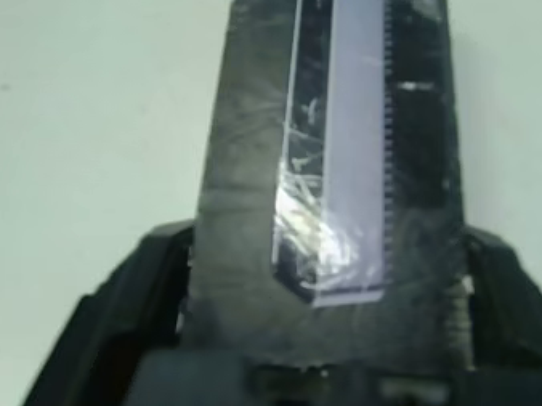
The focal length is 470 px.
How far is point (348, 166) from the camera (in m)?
0.096
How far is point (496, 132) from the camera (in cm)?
14.5
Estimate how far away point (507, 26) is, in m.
0.161
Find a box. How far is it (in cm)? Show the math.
Location: (331, 241)
Edge pixels: (208, 152), (458, 165)
Size in the image = √((458 - 208)² + (165 - 152)²) = 250 px
Physical size ≈ 5.1 cm
Depth = focal length · physical size / size in the image = 470 · 5.1 / 250 = 9.6 cm
